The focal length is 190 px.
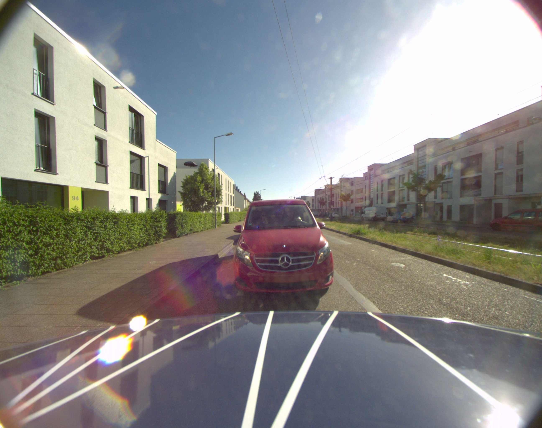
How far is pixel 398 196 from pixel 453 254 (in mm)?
37700

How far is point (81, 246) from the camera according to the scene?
17.2 feet

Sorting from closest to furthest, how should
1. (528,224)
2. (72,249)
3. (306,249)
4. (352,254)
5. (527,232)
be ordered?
(306,249), (72,249), (352,254), (528,224), (527,232)

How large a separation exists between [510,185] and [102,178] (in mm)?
35727

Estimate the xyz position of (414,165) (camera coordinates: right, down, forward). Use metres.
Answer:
(25.09, -8.91, 33.57)

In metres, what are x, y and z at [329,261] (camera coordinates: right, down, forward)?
(1.01, 0.79, 3.35)

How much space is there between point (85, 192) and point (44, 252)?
691 centimetres

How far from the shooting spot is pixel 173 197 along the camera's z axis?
17.2m

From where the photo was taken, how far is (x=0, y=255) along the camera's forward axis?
3666 millimetres

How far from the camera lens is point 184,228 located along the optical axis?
1143cm

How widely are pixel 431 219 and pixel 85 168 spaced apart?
36.8m

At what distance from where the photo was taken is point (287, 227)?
508 cm

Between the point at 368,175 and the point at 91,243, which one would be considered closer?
the point at 91,243

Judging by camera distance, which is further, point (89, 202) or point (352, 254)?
point (89, 202)

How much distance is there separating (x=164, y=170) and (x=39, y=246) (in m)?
13.4

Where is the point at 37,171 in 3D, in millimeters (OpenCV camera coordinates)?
(-9053, -1736, 7363)

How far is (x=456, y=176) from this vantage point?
25988mm

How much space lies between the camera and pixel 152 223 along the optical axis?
324 inches

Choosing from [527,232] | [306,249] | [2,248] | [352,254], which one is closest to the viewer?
[306,249]

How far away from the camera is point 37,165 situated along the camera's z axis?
7417 millimetres

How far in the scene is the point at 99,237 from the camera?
570 cm

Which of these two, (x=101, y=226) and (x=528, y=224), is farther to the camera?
(x=528, y=224)

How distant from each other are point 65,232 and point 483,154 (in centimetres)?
3614
